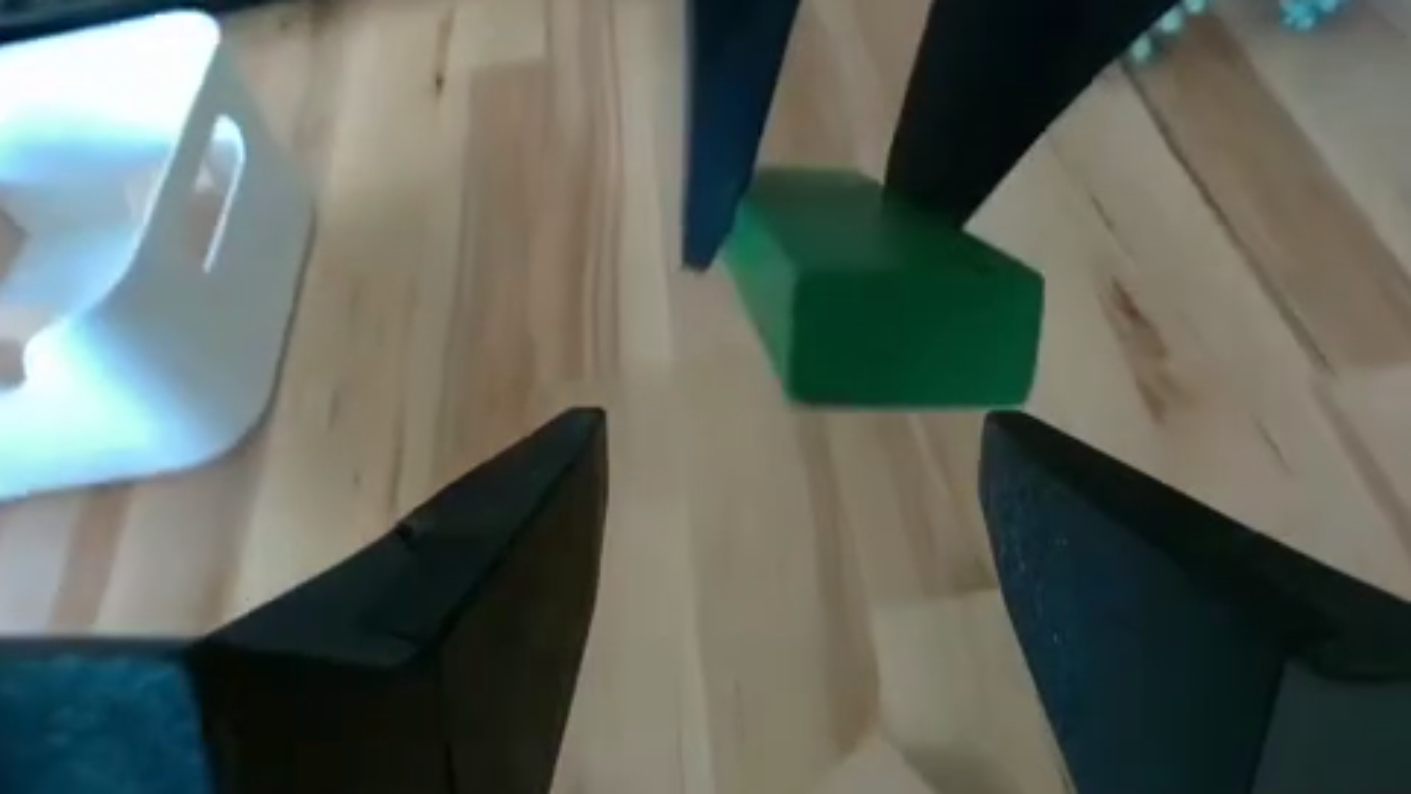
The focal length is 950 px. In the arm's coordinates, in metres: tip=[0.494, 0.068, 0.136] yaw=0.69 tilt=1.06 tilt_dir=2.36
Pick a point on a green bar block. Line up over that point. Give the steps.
Green bar block: pixel (897, 312)
Going straight down, the gripper lands at: (887, 774)
Error right in the image ≈ 0.012 m
Error up in the image ≈ 0.011 m
Image right, in the arm's axes = (cos(yaw), sin(yaw)) = (cos(0.69), sin(0.69)) = (0.771, 0.637)
Image up, in the arm's axes = (-sin(yaw), cos(yaw)) = (-0.637, 0.771)
Move = error right * image right + error up * image up = 0.012 * (0.771, 0.637) + 0.011 * (-0.637, 0.771) = (0.002, 0.016) m
Goal = tip + move = (0.494, 0.068) + (0.002, 0.016) = (0.496, 0.084) m
Distance to move = sqrt(0.002^2 + 0.016^2) = 0.016 m
Lined up to begin with (within 0.02 m)? 0.016 < 0.02, so yes
